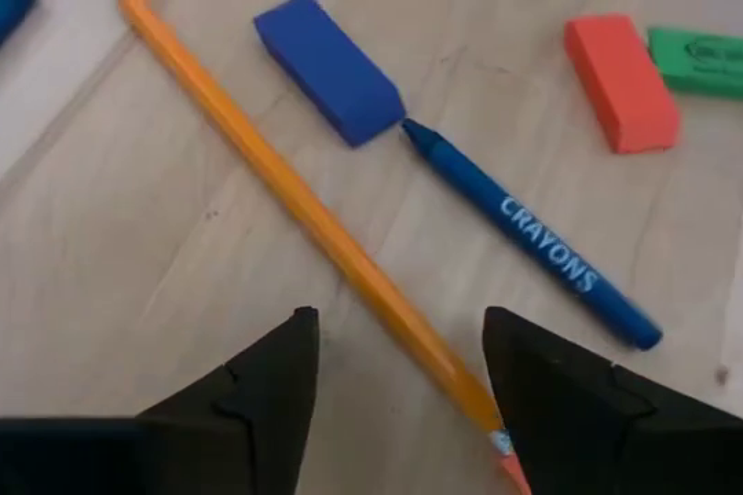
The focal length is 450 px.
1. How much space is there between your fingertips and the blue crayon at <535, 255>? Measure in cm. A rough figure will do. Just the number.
4
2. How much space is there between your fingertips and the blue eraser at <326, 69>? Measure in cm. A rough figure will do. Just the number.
8
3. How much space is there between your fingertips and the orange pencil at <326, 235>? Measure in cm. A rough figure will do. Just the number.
3
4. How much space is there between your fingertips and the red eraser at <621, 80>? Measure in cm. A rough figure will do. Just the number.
11
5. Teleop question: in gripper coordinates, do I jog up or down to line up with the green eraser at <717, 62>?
up
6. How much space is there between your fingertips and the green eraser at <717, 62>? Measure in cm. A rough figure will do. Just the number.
14
